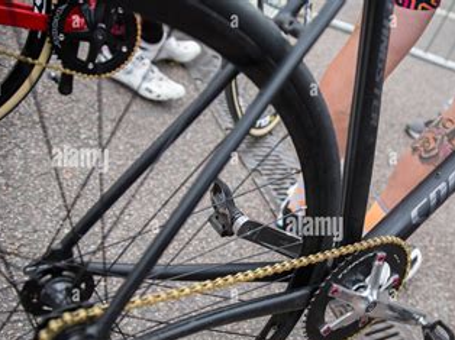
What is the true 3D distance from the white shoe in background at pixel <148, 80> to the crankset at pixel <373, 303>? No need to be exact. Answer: 112cm
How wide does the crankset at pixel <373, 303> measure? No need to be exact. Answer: 18cm
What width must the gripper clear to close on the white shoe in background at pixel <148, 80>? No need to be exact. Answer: 9cm
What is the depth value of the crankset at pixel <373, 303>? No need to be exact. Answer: 132cm
